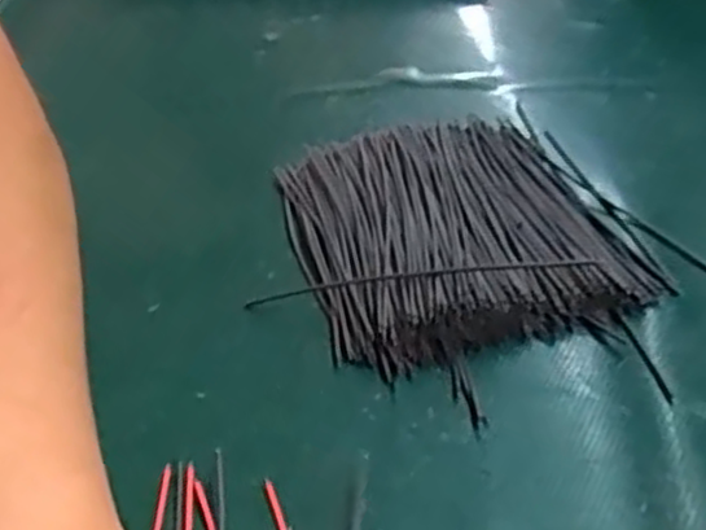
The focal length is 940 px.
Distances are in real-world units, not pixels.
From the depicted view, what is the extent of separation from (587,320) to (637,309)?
0.02 m

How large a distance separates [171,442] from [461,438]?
8.2 cm

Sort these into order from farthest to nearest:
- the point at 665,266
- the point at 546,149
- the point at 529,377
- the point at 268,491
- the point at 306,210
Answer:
the point at 546,149 > the point at 306,210 > the point at 665,266 > the point at 529,377 > the point at 268,491

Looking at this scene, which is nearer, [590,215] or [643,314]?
[643,314]

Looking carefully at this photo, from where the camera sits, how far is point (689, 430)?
0.26m

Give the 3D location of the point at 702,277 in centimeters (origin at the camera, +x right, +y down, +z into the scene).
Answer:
(11.6, 0.4, 31.6)

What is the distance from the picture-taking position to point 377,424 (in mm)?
268

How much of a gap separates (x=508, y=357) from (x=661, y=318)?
52 millimetres

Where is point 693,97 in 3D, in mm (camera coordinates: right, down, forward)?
(152, -75, 427)

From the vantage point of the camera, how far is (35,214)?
250mm

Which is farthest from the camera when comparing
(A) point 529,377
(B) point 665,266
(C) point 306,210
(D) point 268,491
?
(C) point 306,210

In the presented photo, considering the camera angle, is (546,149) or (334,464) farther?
(546,149)

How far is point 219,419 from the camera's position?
0.895 ft

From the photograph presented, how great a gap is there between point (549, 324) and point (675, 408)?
1.84 inches

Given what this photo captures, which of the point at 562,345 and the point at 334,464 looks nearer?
the point at 334,464

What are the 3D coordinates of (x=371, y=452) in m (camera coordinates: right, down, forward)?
(0.005, 0.052, 0.260)

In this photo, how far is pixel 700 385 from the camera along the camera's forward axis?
27.4cm

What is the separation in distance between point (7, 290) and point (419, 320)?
123 mm

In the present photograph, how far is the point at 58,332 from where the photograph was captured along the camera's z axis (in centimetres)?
22.1

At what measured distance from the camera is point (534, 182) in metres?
0.36

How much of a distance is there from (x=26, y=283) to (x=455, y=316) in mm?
128

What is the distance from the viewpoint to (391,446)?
0.26 metres

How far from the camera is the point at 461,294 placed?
290 millimetres
